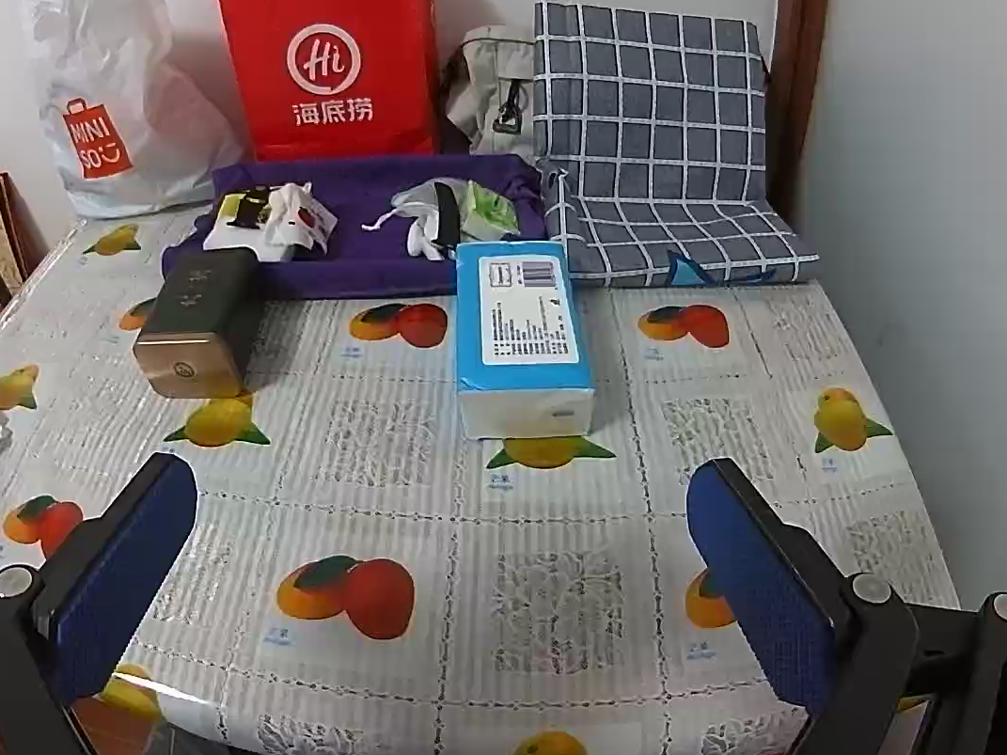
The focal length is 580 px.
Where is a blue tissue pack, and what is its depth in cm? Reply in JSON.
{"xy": [519, 335], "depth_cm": 39.5}
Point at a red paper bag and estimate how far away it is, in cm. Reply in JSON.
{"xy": [336, 57], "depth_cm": 60.3}
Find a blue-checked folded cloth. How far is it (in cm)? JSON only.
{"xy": [656, 133], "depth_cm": 57.5}
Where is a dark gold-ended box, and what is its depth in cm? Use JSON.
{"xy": [201, 327], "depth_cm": 41.2}
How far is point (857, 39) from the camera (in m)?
0.524
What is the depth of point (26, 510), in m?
0.347
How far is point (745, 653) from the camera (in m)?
0.256
